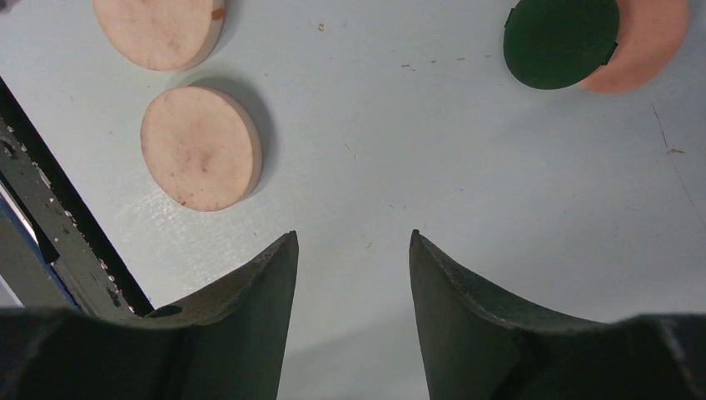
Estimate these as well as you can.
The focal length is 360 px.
Prompt: How far sideways must you move the gripper to be aligned with the peach round located at [653, 42] (inches)?
Response: 5.8 inches to the right

Prompt: Relative to the hand, does the dark-green round located at [559, 40] fall on the left or right?
Response: right

Prompt: Quick check: fingertips to the peach round located at [653, 42], along the approach axis, how far (inches)?
Response: 3.5 inches

Prompt: how far is the dark-green round located at [559, 40] in front of gripper along the direction its pointing
(in inches)
Response: 3.6 inches

